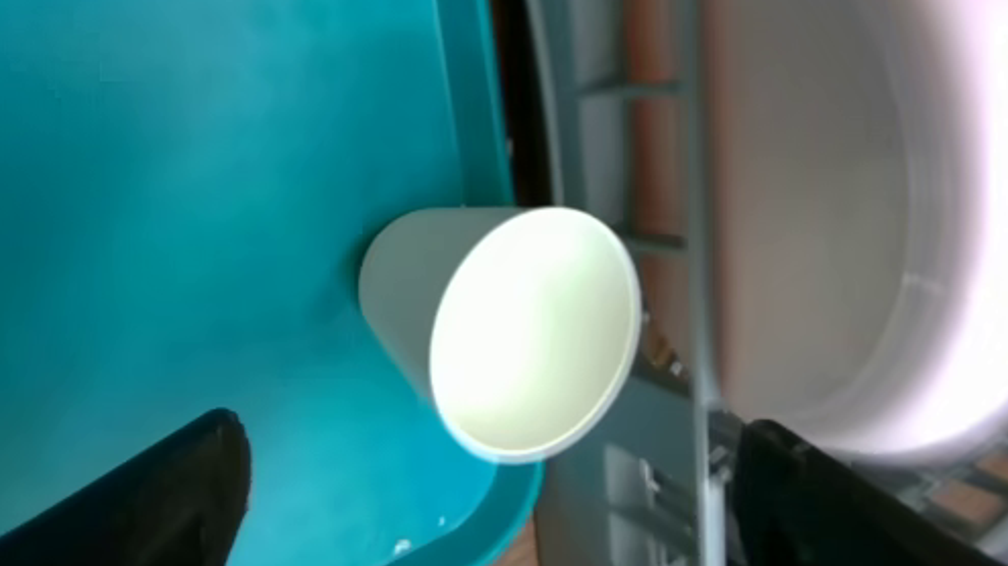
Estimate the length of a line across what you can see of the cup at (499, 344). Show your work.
True size ~ 7.6 cm
Opposite edges: (499, 208), (499, 463)
Apparent size = 463 - 208 = 255 px
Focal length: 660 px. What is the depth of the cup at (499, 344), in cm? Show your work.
Depth = focal length * true size / apparent size = 660 * 7.6 / 255 = 19.7 cm
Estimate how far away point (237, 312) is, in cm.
23.5
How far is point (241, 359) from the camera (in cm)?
23.8
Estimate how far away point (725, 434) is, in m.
0.227
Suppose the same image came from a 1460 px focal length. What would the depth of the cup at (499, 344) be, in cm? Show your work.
Depth = focal length * true size / apparent size = 1460 * 7.6 / 255 = 43.5 cm
